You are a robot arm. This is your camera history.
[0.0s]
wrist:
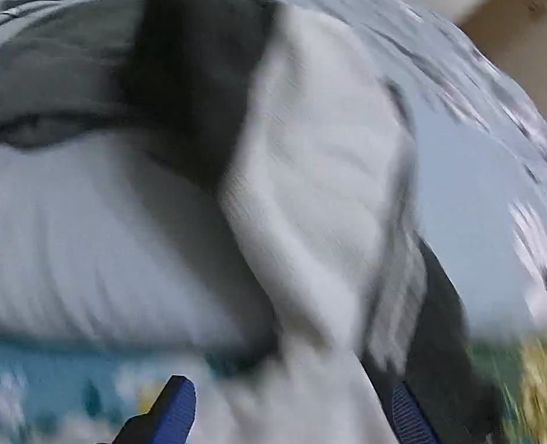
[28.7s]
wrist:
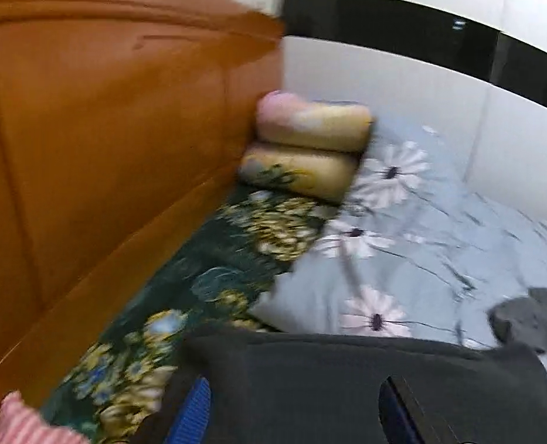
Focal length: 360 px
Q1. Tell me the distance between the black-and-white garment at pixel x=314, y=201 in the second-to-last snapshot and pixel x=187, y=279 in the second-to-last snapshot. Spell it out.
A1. Eight centimetres.

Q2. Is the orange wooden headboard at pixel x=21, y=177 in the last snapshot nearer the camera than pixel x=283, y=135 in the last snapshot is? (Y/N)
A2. Y.

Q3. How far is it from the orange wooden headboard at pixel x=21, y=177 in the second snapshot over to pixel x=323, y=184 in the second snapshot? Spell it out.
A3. Eighty-five centimetres.

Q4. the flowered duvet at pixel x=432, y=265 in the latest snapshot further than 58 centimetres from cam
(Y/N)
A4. Y.

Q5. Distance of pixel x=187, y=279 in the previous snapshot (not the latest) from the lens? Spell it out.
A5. Twenty centimetres.

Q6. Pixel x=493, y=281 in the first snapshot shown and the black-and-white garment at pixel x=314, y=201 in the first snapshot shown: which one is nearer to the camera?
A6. The black-and-white garment at pixel x=314, y=201 in the first snapshot shown.

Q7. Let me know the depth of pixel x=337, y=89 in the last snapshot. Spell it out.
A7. One hundred sixty-five centimetres.

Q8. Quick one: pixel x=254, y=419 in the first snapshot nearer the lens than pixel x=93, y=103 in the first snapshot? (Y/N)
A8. Y.

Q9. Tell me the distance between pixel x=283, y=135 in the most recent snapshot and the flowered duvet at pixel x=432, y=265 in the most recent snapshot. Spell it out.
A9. Fifty-nine centimetres.

